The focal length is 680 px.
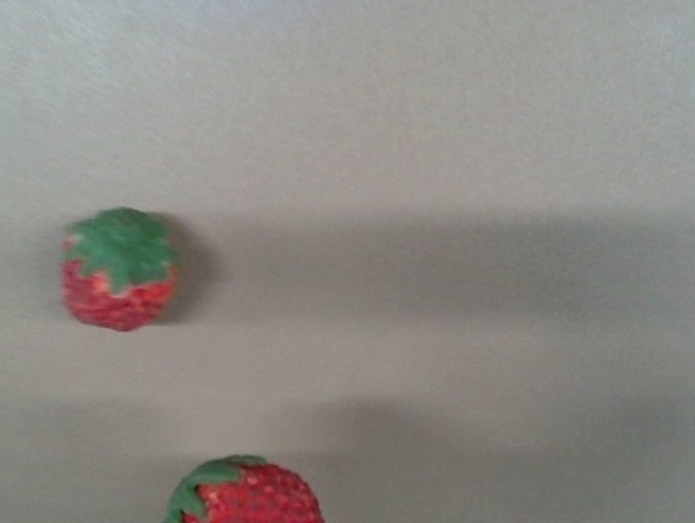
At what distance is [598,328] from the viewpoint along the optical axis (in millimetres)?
212

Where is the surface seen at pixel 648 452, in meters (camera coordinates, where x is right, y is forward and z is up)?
(0.098, 0.221, -0.062)

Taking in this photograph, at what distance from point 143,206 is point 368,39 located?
0.261 feet

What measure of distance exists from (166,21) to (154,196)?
0.048m

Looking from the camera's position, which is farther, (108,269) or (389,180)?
(389,180)

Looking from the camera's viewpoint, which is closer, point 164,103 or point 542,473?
point 164,103

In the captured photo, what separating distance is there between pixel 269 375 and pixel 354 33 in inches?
4.05

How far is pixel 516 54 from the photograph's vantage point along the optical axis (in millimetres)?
196

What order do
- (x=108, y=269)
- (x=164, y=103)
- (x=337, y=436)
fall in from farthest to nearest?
(x=337, y=436) > (x=164, y=103) > (x=108, y=269)

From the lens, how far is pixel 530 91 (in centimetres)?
19.8

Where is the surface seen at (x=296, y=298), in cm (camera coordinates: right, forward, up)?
(-1.6, 20.4, -1.2)

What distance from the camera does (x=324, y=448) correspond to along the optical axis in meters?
0.214

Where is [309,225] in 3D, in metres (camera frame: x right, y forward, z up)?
(-0.012, 0.200, 0.010)

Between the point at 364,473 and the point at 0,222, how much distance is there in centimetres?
13.7

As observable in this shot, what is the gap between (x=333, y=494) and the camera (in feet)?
0.711

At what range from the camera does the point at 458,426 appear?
0.215 meters

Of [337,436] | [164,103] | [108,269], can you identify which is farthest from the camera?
[337,436]

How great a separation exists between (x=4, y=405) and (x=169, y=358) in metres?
0.056

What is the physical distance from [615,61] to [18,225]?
0.584 feet

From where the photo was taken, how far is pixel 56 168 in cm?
19.3

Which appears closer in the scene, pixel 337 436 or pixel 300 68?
pixel 300 68

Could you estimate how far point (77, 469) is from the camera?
21.0 centimetres

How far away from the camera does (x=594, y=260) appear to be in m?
0.208
